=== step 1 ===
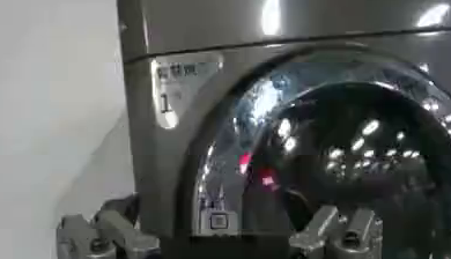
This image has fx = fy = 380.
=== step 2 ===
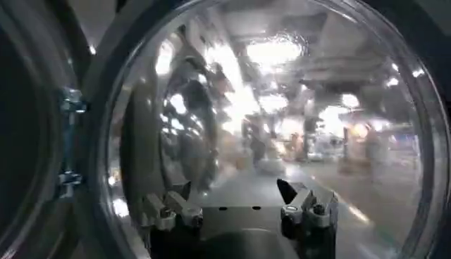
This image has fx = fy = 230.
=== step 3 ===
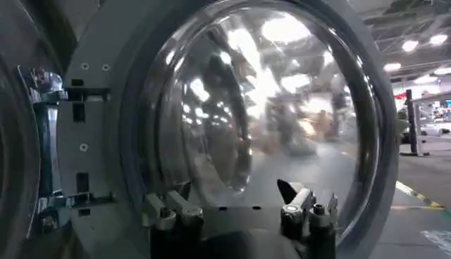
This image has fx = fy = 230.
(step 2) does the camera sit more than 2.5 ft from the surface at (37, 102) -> no
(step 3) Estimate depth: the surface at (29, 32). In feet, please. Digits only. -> 0.8
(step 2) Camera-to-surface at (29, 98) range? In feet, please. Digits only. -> 1.1
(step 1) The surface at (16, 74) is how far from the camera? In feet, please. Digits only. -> 4.4
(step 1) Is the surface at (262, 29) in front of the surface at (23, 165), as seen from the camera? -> yes
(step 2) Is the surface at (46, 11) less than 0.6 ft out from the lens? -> no
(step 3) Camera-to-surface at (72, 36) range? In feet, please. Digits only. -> 0.9
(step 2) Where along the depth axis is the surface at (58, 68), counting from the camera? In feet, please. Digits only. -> 1.1
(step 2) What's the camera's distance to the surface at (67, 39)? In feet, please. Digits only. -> 1.2
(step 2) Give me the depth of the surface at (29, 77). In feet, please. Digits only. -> 1.0
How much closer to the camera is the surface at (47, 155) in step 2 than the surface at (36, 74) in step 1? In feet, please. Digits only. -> 3.3
